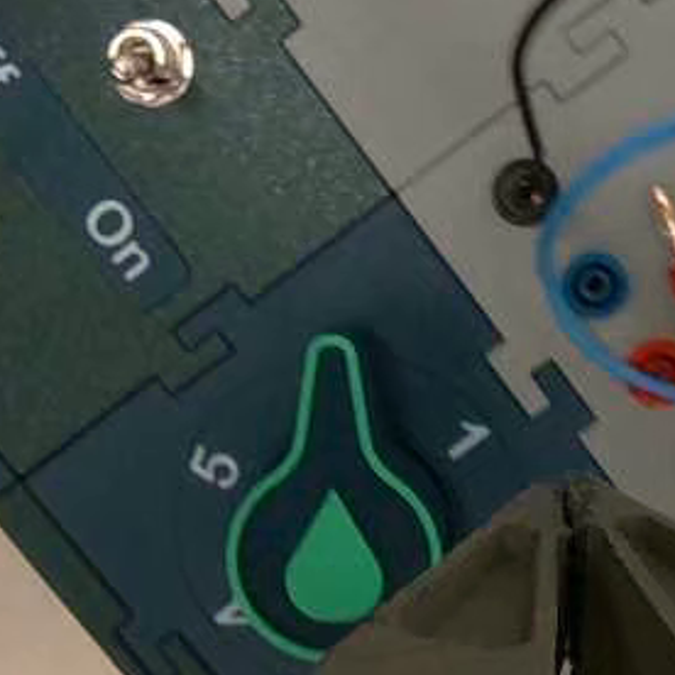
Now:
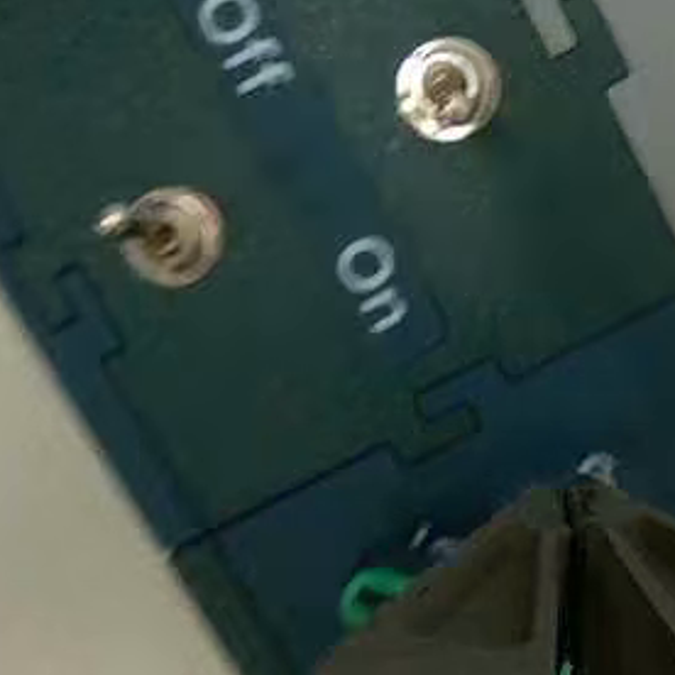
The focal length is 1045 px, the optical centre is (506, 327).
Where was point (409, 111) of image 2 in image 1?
[122, 87]
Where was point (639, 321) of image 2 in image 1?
[351, 235]
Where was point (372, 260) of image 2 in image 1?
[115, 218]
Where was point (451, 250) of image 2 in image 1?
[179, 199]
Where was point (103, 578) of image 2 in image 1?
[6, 577]
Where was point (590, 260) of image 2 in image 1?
[299, 189]
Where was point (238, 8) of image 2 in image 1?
out of view
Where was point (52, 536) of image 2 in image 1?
out of view
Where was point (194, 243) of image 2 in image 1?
out of view
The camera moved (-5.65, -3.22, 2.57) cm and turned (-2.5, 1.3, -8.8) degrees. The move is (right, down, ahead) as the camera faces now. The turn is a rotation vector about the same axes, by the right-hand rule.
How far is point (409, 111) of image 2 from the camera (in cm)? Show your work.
Same point in image 1: (122, 87)
Lens distortion: small
Without the rotation = (122, 87) rotated by (2.5, -1.3, 8.8) degrees = (136, -23)
Disparity in x = 136 - 409 = -273 px
Pixels from centre = 136 - 506 = -370 px
Depth = (focal length * move right - pixels from centre * move ahead) / disparity = (1045 * (-5.65) - (-370) * 2.57) / (-273) = (-5904.25 - (-950.9)) / (-273) = -4953.35 / (-273) = 18.1 cm
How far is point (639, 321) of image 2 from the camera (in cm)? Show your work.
Same point in image 1: (351, 235)
Lens distortion: small
Without the rotation = (351, 235) rotated by (2.5, -1.3, 8.8) degrees = (345, 164)
Disparity in x = 345 - 639 = -294 px
Pixels from centre = 345 - 506 = -161 px
Depth = (focal length * move right - pixels from centre * move ahead) / disparity = (1045 * (-5.65) - (-161) * 2.57) / (-294) = (-5904.25 - (-413.77)) / (-294) = -5490.48 / (-294) = 18.7 cm
